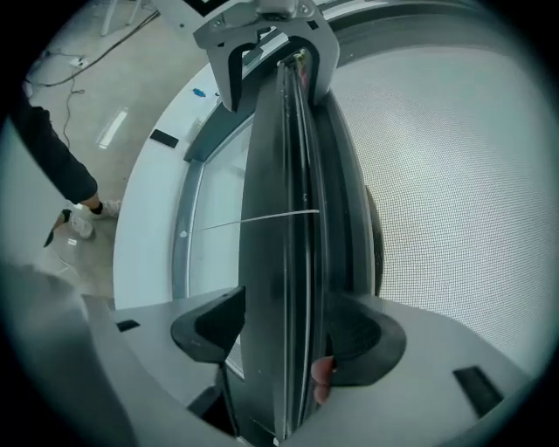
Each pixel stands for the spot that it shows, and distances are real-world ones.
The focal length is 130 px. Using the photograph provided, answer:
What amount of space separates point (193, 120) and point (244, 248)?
1009 millimetres

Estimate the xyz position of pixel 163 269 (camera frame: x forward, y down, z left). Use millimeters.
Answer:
(511, 228, 597)

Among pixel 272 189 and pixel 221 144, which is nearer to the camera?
pixel 272 189

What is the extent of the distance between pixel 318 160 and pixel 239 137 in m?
0.544

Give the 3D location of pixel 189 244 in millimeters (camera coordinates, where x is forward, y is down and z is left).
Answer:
(592, 103, 481)

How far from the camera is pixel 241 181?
0.440m

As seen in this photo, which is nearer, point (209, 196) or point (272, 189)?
point (272, 189)

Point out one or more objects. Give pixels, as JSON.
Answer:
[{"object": "bar", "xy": [279, 333]}, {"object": "thin cord", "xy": [262, 217]}]

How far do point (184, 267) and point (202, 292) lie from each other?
169mm

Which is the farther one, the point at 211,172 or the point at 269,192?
the point at 211,172

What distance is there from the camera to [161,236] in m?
0.529

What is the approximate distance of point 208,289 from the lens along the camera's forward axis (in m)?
0.477

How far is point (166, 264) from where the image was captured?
0.525 m

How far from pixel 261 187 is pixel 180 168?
2.593ft

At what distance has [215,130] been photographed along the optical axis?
0.479 m

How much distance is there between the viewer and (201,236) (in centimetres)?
55.6

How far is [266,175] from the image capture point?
138mm

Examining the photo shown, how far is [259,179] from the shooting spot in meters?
0.144
